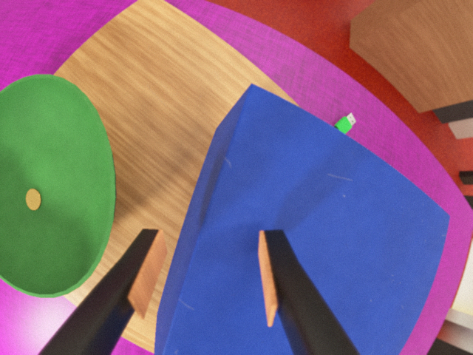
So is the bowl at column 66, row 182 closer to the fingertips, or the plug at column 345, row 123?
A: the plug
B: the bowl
B
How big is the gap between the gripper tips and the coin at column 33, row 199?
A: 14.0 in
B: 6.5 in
B
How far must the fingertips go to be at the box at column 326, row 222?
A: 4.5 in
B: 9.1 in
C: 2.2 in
C
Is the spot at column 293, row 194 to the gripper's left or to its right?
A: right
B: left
A
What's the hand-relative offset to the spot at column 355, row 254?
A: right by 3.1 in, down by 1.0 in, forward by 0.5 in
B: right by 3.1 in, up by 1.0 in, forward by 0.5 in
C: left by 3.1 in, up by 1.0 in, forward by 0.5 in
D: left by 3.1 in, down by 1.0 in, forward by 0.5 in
A
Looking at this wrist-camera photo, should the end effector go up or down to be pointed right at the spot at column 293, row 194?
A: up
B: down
A
